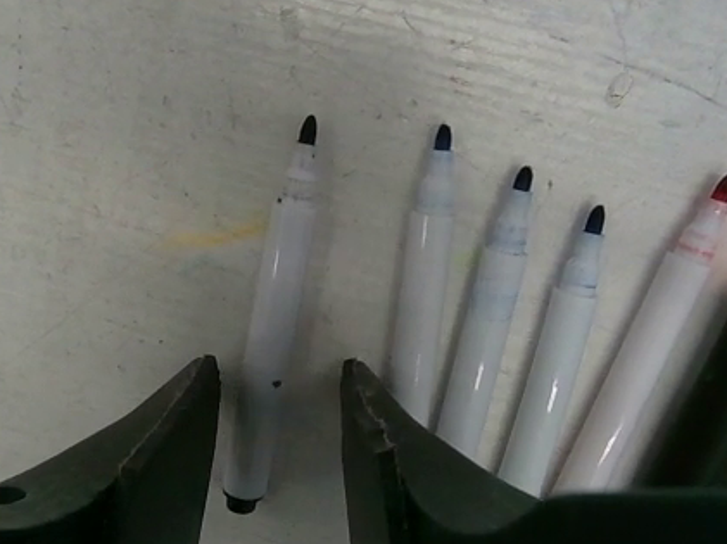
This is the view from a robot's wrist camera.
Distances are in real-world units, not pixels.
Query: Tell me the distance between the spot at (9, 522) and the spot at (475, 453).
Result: 112 mm
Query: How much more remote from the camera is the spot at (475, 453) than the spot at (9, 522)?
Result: 94 mm
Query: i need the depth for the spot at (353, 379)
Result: 130 mm
